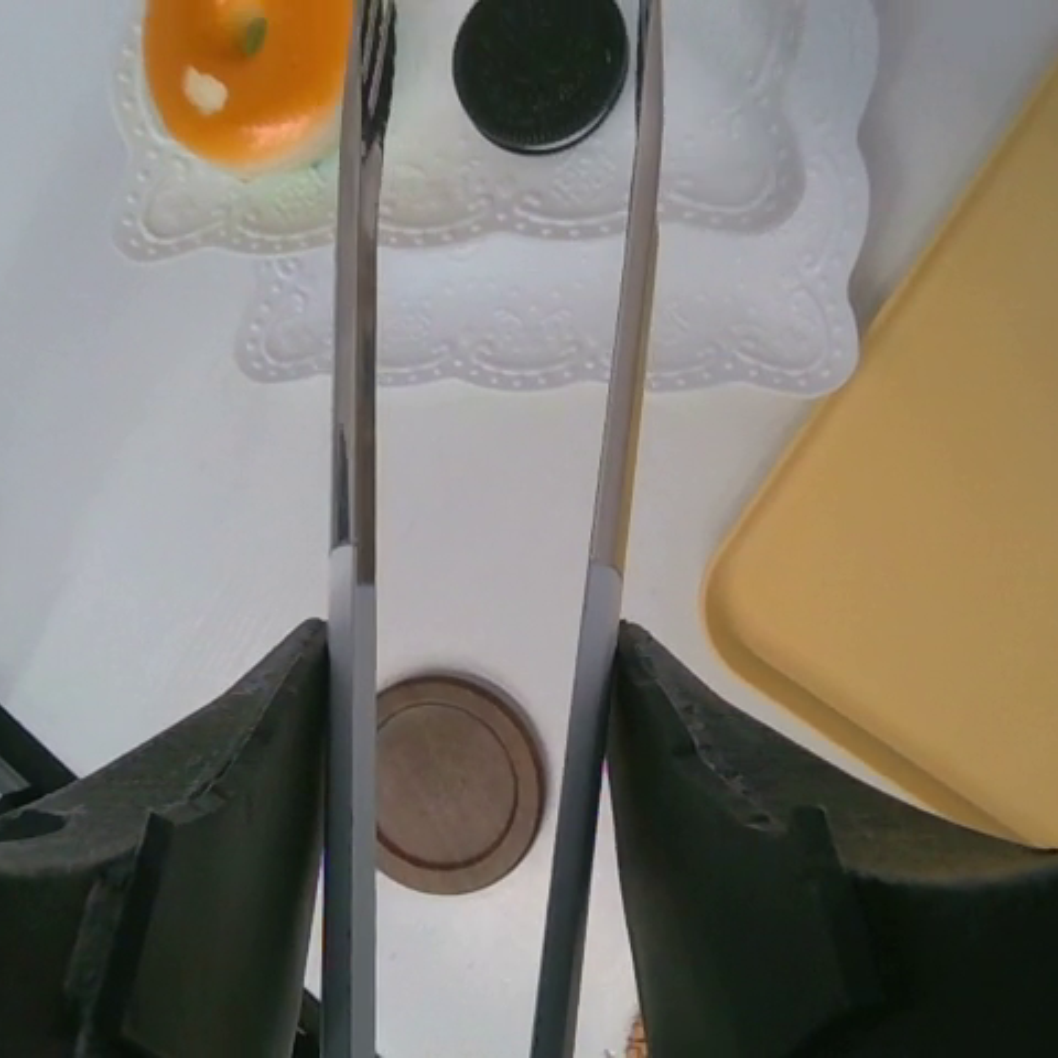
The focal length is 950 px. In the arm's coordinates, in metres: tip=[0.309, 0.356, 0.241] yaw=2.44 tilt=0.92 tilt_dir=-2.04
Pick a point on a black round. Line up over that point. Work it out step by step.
Black round: at (536, 60)
Spot straight below the gripper: (647, 569)
Error right in the picture: about -0.012 m
Error up in the picture: about 0.137 m
Picture right, in the arm's axes = (cos(yaw), sin(yaw)) = (cos(2.44), sin(2.44)) = (-0.764, 0.645)
Picture up, in the arm's axes = (-sin(yaw), cos(yaw)) = (-0.645, -0.764)
Move = error right * picture right + error up * picture up = -0.012 * (-0.764, 0.645) + 0.137 * (-0.645, -0.764) = (-0.079, -0.112) m
Target = tip + move = (0.309, 0.356) + (-0.079, -0.112) = (0.230, 0.244) m
Length of the move = sqrt((-0.079)^2 + (-0.112)^2) = 0.137 m
Lined up before moving (within 0.02 m)? 0.137 >= 0.02, so no
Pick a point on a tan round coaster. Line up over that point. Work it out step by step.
Tan round coaster: at (459, 759)
Spot straight below the gripper: (647, 569)
Error right in the picture: about -0.075 m
Error up in the picture: about -0.078 m
Picture right, in the arm's axes = (cos(yaw), sin(yaw)) = (cos(2.44), sin(2.44)) = (-0.764, 0.645)
Picture up, in the arm's axes = (-sin(yaw), cos(yaw)) = (-0.645, -0.764)
Move = error right * picture right + error up * picture up = -0.075 * (-0.764, 0.645) + (-0.078) * (-0.645, -0.764) = (0.108, 0.011) m
Target = tip + move = (0.309, 0.356) + (0.108, 0.011) = (0.417, 0.367) m
Length of the move = sqrt(0.108^2 + 0.011^2) = 0.109 m
Lined up before moving (within 0.02 m)? 0.109 >= 0.02, so no
